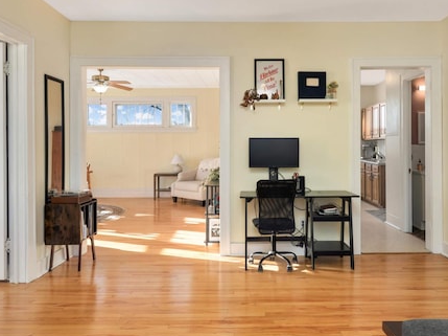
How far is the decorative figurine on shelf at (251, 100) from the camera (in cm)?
459.8
